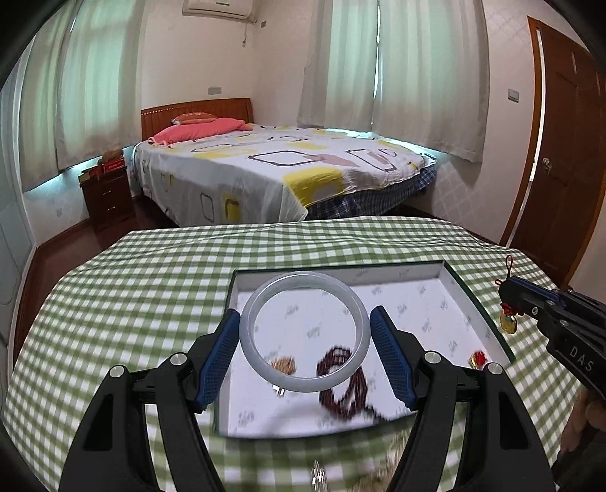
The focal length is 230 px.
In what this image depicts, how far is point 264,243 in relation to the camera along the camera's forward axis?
42.3cm

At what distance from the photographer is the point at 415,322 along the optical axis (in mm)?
274

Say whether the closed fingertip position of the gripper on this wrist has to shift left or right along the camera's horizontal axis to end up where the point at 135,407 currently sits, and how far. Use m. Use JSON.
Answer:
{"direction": "left", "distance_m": 0.057}

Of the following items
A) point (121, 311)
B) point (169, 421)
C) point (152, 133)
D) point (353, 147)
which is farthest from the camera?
point (152, 133)

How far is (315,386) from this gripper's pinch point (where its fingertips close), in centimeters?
4.4

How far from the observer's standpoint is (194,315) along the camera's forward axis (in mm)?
270

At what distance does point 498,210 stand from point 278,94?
2.383 metres

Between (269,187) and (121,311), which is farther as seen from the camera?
(269,187)

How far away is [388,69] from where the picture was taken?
4.113 feet

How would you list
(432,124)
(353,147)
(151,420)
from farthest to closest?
(432,124) > (353,147) > (151,420)

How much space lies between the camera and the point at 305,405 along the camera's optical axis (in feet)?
0.610

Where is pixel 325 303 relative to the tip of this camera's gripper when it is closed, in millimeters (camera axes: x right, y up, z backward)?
(26, -32, -171)

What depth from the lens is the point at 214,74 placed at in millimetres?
1887

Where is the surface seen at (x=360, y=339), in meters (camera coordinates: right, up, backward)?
(0.027, -0.044, -0.111)

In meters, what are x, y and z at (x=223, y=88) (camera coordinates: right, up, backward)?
(-0.960, 1.904, -2.059)

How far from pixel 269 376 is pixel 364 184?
2.569 ft

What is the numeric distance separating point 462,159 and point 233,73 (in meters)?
2.565

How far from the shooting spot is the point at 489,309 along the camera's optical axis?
0.287 meters

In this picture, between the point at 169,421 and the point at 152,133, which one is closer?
the point at 169,421

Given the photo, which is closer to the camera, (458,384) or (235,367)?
(458,384)

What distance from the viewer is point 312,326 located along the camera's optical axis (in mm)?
269

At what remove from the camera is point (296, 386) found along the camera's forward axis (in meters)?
0.098

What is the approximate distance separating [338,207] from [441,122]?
4.132ft

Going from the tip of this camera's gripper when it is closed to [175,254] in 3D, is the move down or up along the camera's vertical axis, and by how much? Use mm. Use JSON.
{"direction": "up", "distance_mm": 32}

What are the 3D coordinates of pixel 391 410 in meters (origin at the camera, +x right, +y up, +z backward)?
(0.083, -0.154, -0.179)

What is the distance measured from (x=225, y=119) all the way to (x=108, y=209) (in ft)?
4.481

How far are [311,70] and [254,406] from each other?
2.325 metres
